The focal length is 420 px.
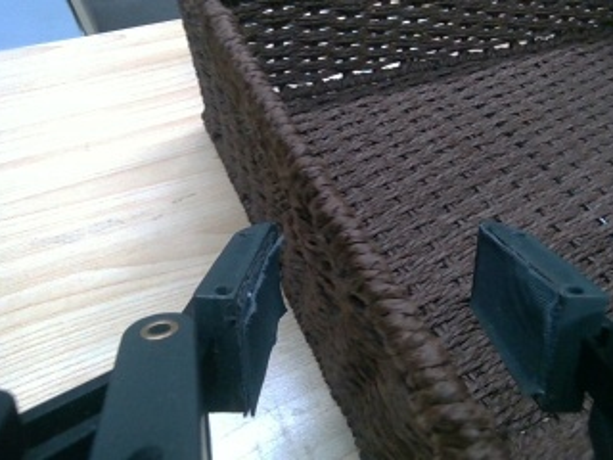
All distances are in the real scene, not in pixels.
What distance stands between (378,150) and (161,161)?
0.140m

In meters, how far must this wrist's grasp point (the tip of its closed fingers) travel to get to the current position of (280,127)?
0.042

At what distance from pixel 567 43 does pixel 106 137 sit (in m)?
0.370

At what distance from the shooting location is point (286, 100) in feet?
0.952

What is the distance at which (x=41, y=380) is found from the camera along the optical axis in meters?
0.193

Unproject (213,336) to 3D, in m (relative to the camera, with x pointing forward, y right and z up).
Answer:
(0.073, -0.016, -0.018)

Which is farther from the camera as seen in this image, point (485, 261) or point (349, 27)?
point (349, 27)

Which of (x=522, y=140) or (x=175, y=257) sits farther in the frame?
(x=522, y=140)

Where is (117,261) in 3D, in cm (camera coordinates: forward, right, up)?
(23.0, -10.1, -1.7)

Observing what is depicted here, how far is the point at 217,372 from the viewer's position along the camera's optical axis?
0.244 feet

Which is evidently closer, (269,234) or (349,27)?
(269,234)

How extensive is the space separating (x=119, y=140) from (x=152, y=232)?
8.5cm

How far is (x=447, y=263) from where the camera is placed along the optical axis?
21.5cm

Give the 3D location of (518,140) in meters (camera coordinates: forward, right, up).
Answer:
(0.267, 0.141, 0.059)

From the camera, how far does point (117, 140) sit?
28.5 centimetres

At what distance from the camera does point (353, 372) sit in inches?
4.90

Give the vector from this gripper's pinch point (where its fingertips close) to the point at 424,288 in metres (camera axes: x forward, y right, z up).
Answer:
(0.096, 0.042, -0.023)

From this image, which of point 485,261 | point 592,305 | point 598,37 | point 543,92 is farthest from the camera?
point 598,37

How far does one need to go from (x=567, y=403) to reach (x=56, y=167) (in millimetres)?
294

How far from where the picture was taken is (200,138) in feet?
0.938

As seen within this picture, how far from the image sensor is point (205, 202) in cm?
25.3

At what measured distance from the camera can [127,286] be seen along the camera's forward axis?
8.69 inches

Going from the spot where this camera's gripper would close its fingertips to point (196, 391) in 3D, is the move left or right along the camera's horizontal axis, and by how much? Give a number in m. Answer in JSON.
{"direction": "left", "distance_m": 0.032}

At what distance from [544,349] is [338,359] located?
8.5cm

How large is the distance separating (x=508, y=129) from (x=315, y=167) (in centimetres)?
22.8

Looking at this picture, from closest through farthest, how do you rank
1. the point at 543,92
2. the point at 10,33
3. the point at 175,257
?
the point at 175,257 < the point at 543,92 < the point at 10,33

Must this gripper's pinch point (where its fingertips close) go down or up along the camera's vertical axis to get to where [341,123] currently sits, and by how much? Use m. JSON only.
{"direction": "up", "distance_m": 0.078}
